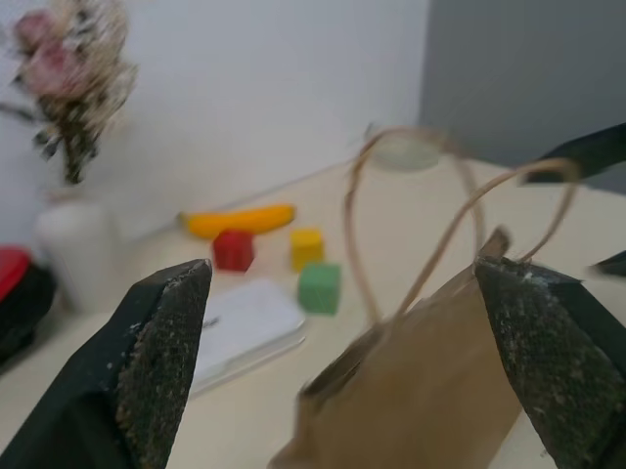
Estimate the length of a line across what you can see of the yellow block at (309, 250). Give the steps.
Physical size ≈ 3.9 cm
Endpoints: (291, 250), (323, 250)
Size in the image = 323 - 291 = 32 px
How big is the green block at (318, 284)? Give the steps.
Physical size ≈ 5.4 cm
Endpoints: (316, 312), (321, 263)
Size in the image = sqrt((321 - 316)^2 + (312 - 263)^2) = 49 px
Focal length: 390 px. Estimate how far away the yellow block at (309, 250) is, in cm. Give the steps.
Distance = focal length * physical size / size in the image = 390 * 3.9 / 32 = 47.5 cm
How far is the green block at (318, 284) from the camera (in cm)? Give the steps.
Distance = focal length * physical size / size in the image = 390 * 5.4 / 49 = 43.0 cm
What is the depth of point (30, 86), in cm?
31.9
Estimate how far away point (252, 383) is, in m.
0.35
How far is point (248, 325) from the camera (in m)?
0.38
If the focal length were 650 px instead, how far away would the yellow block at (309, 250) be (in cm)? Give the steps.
Distance = focal length * physical size / size in the image = 650 * 3.9 / 32 = 79.2 cm
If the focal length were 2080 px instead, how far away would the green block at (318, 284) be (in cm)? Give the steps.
Distance = focal length * physical size / size in the image = 2080 * 5.4 / 49 = 229.2 cm
